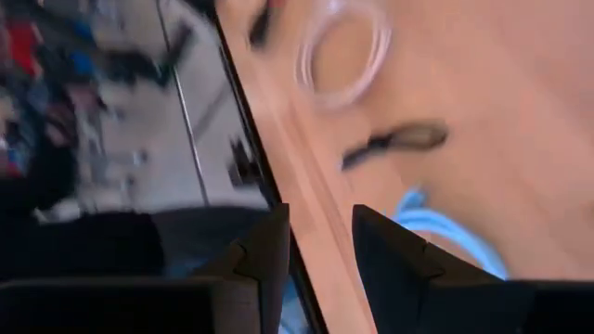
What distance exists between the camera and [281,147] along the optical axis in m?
0.455

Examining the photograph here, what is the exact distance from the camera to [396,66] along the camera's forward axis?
0.320 m

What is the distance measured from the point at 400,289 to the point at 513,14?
28.0 centimetres

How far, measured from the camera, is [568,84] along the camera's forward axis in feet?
0.723

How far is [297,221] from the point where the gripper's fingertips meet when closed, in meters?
0.323

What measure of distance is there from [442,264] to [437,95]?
10.39 inches

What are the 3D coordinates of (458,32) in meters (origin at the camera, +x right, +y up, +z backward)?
(0.150, 0.123, -0.276)

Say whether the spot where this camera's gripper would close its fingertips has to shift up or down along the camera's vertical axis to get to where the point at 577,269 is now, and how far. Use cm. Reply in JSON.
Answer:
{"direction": "down", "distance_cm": 5.6}

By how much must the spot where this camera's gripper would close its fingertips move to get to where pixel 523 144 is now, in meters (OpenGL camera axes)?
(0.172, 0.036, -0.130)

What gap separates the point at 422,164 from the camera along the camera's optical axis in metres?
0.298

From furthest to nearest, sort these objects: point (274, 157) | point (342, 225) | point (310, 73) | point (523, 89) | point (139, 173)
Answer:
point (139, 173) > point (274, 157) > point (310, 73) > point (342, 225) > point (523, 89)

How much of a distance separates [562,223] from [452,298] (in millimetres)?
241

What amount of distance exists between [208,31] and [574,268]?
0.663 metres

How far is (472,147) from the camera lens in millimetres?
266

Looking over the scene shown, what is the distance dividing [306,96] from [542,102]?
0.858ft

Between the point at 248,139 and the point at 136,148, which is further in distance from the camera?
the point at 136,148

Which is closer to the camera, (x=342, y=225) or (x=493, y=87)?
(x=493, y=87)

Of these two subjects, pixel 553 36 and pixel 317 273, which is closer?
pixel 553 36

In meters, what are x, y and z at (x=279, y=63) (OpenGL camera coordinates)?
(-0.025, 0.157, -0.462)

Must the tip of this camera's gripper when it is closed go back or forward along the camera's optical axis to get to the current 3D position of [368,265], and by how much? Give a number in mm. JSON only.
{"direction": "back", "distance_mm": 21}

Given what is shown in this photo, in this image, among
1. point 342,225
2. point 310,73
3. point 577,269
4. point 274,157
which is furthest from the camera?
point 274,157

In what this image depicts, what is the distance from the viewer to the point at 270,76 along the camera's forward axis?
1.566ft

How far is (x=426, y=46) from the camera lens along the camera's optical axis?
0.977 ft

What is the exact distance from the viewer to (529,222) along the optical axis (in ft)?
0.772

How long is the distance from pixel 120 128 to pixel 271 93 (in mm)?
4127

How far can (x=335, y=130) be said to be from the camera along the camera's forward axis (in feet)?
1.246

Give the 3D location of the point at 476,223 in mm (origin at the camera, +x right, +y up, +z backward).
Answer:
(158, -50, -262)
